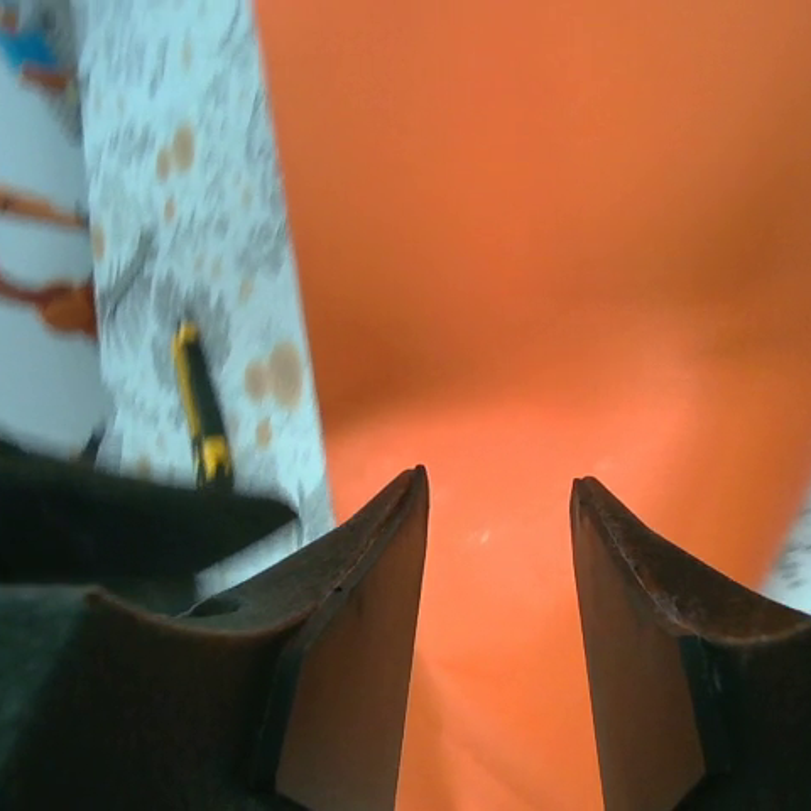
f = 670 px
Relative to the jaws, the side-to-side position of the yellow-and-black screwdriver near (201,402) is 9.3 inches to the left.
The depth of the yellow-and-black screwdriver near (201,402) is 20.2 inches.
